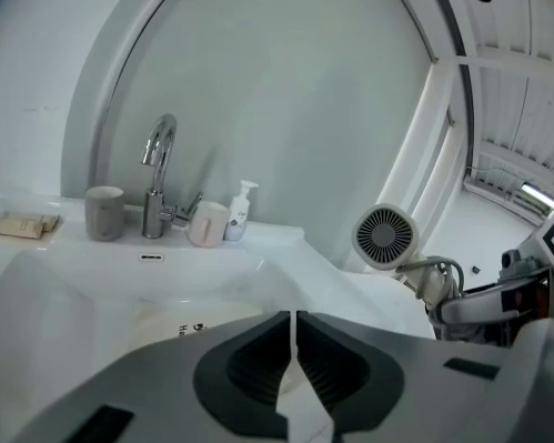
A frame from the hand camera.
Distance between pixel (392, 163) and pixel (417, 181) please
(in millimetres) 302 millimetres.
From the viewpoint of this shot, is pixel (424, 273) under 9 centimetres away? No.
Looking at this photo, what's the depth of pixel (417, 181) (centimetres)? 113 centimetres.
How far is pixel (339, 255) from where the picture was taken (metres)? 1.25 metres.
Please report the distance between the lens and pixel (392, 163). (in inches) 44 inches.
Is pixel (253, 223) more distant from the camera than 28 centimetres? Yes.
